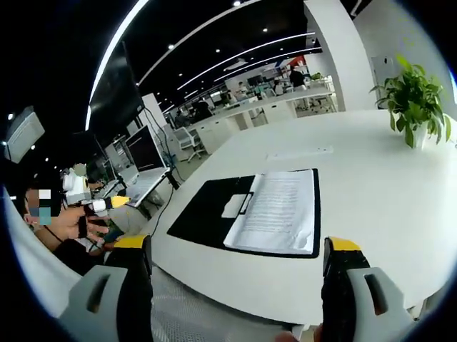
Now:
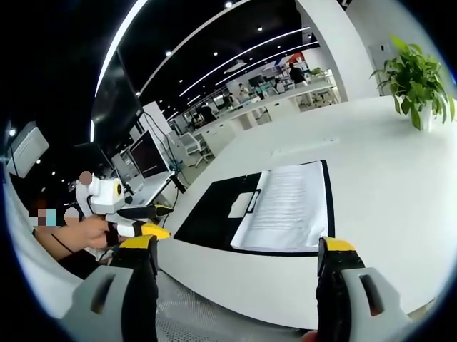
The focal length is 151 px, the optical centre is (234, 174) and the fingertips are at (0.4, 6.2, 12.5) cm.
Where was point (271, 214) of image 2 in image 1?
[263, 217]
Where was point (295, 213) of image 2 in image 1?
[285, 217]
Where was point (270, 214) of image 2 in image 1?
[261, 217]
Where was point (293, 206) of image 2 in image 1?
[284, 210]
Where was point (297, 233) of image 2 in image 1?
[286, 236]
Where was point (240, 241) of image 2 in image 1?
[233, 241]
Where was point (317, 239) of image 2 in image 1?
[304, 243]
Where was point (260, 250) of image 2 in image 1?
[251, 250]
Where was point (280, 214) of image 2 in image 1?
[271, 217]
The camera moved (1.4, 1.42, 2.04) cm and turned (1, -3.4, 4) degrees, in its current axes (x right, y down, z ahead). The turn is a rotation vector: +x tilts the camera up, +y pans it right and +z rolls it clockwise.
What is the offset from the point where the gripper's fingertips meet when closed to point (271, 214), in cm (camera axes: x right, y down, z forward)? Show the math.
Same point in image 1: (263, 217)
Lens distortion: small
With the camera's turn undone = (263, 217) rotated by (-1, 3.4, -4) degrees = (276, 218)
Disparity in x = 276 - 271 = 5 px, too small to triangulate
Depth ≈ 35.0 cm
Right of the camera ≈ 9.0 cm
Down from the camera ≈ 9.9 cm
From the fingertips = (right, down, depth) - fingertips = (9.0, 9.9, 35.0) - (0.4, 6.2, 12.5) = (8.6, 3.7, 22.5) cm
Between the fingers? no
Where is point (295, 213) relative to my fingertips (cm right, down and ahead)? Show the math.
Same point in image 1: (285, 217)
Lens distortion: small
With the camera's turn undone = (285, 217) rotated by (-1, 3.4, -4) degrees = (299, 217)
Disparity in x = 299 - 295 = 4 px, too small to triangulate
Depth ≈ 31.6 cm
Right of the camera ≈ 14.0 cm
Down from the camera ≈ 9.0 cm
From the fingertips = (right, down, depth) - fingertips = (14.0, 9.0, 31.6) - (0.4, 6.2, 12.5) = (13.6, 2.8, 19.1) cm
Between the fingers? no
